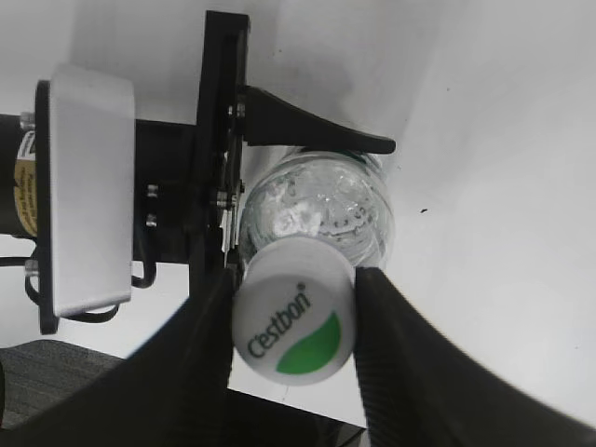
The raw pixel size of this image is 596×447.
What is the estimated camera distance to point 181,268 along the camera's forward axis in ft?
0.999

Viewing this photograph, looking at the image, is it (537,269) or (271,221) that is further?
(537,269)

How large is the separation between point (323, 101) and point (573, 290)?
185 mm

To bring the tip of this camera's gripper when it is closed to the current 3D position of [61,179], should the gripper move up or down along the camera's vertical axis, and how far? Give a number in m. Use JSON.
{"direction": "up", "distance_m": 0.033}

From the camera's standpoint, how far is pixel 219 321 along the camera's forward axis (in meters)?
0.098

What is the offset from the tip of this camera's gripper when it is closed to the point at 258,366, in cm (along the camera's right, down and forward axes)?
(-0.9, 1.3, -1.0)

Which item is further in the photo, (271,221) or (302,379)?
(271,221)

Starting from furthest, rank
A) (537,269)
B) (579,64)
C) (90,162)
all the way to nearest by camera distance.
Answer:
(537,269) > (579,64) > (90,162)

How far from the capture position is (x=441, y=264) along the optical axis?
0.281 m

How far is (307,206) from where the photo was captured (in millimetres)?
163

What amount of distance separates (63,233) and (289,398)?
0.239 metres

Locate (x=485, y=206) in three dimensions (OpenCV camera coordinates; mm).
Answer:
(108, 0, 267)

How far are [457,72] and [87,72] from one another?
0.619 ft

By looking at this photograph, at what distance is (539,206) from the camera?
26.2cm

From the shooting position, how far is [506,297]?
0.281m

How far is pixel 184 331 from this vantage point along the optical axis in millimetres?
86

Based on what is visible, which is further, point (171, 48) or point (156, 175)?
point (171, 48)

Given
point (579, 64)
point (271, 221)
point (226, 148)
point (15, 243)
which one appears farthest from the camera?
point (15, 243)

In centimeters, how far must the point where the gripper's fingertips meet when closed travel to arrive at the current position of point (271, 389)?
22.6

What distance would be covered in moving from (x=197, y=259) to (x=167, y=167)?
4.4cm

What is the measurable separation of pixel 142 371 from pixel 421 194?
221 mm

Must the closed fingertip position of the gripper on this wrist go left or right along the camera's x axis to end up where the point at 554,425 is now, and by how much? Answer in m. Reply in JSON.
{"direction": "right", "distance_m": 0.033}

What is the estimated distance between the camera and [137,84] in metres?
0.273

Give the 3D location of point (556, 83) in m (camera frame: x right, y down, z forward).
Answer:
(0.134, -0.064, 0.241)

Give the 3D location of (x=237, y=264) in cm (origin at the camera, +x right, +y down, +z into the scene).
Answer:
(-3.1, 2.9, 22.1)

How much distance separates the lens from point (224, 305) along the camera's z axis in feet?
0.339

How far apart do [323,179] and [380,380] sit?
0.288ft
